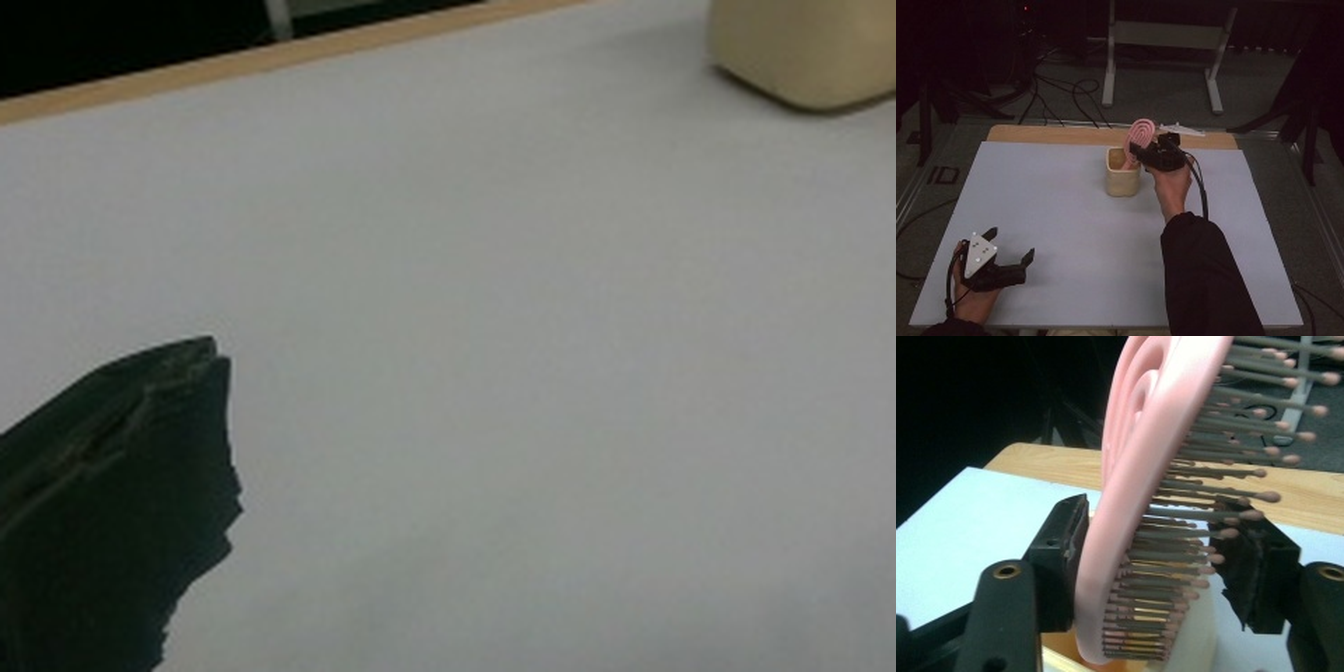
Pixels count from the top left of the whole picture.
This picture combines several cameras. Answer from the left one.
> If I'm looking through this camera, how far away is the cream cup at (844, 2) in inches? Format: JSON
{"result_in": 10.8}
> If I'm looking through this camera, how far away is the surface at (102, 402) in inches? Format: JSON
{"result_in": 2.9}
> If I'm looking through this camera, how far away is the surface at (139, 258) in inches? Format: JSON
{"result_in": 11.2}
> If I'm looking through this camera, how far away is the surface at (637, 526) in inches? Format: JSON
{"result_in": 6.7}
> If I'm looking through this camera, how far away is the surface at (782, 663) in inches? Format: JSON
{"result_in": 5.6}
> If I'm looking through this camera, how far away is the surface at (355, 663) in inches? Format: JSON
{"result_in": 6.2}
> distance the cream cup at (844, 2) and the surface at (677, 569)
[inches] Format: JSON
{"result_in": 9.0}
